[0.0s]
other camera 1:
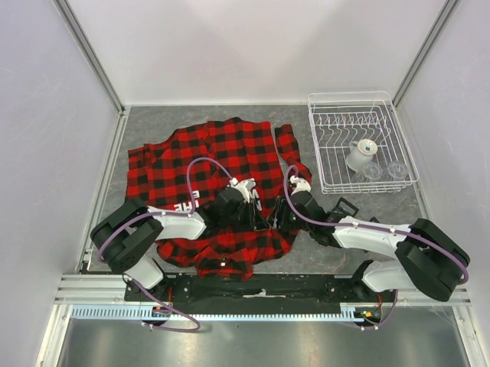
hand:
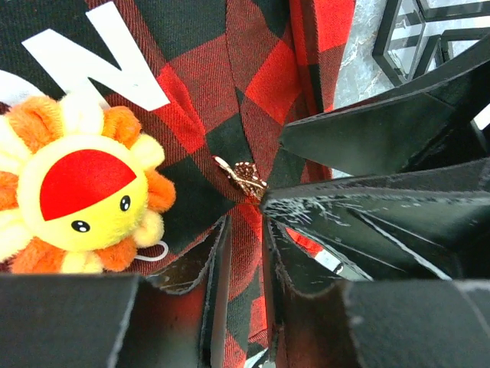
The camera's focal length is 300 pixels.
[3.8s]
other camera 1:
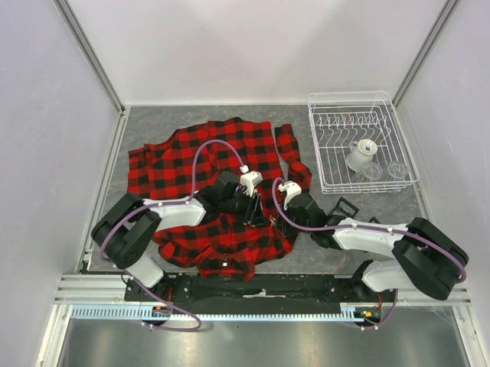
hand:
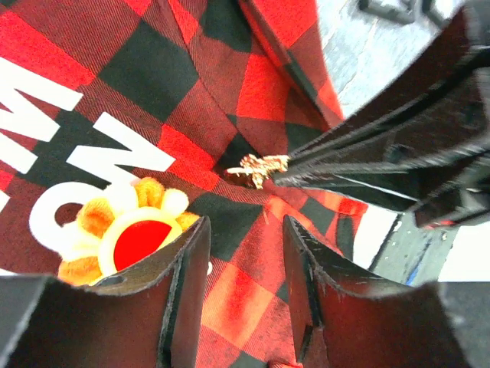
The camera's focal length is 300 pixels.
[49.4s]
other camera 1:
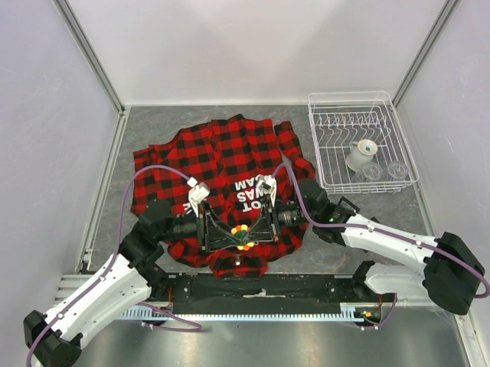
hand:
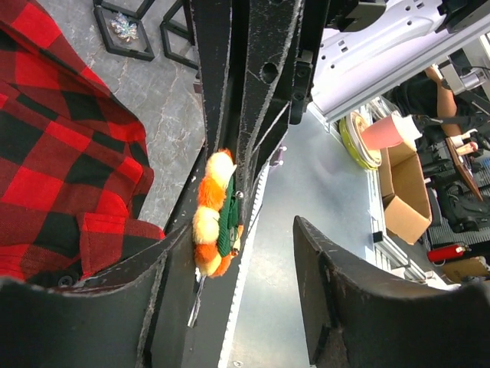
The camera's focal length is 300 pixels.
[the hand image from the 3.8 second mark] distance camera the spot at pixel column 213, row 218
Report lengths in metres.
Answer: about 0.171 meters
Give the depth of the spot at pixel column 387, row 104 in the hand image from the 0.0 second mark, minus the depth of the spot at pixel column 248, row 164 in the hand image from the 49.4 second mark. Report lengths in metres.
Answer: -0.031 meters
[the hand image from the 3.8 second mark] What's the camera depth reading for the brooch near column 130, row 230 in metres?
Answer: about 0.133 meters
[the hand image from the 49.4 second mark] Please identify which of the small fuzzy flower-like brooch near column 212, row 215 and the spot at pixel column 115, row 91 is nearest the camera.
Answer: the small fuzzy flower-like brooch near column 212, row 215
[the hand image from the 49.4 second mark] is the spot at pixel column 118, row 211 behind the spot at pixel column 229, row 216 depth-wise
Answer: yes
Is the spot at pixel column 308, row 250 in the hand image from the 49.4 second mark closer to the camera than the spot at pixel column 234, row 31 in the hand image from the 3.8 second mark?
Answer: yes
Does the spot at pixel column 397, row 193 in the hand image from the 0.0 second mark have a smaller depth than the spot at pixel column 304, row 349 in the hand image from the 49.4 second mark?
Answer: yes
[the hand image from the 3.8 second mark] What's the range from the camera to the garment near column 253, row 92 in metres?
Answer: about 0.181 meters
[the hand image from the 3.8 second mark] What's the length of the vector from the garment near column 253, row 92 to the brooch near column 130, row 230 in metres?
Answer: about 0.106 meters
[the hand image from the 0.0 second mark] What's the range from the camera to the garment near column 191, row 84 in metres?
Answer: about 0.135 meters
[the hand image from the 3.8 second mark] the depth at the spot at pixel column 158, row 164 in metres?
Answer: about 0.153 meters
